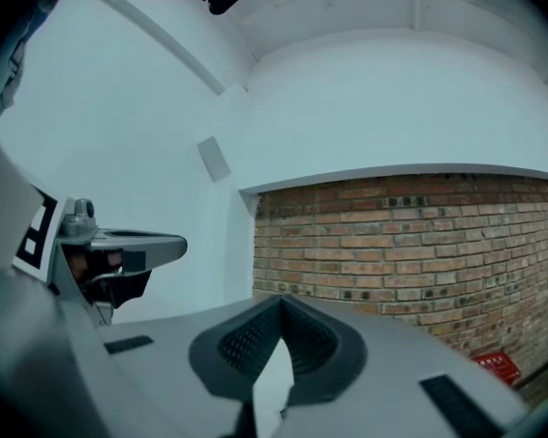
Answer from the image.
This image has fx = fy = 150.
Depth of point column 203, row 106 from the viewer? Approximately 75.3 cm.
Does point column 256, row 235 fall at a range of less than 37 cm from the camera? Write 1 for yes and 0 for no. 0
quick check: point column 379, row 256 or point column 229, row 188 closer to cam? Point column 379, row 256.
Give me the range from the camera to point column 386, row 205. Approximately 56.4 cm.
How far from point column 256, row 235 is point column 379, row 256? Approximately 64.9 cm.
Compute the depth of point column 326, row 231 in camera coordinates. Approximately 67.3 cm.
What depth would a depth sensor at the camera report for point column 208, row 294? Approximately 66.7 cm.
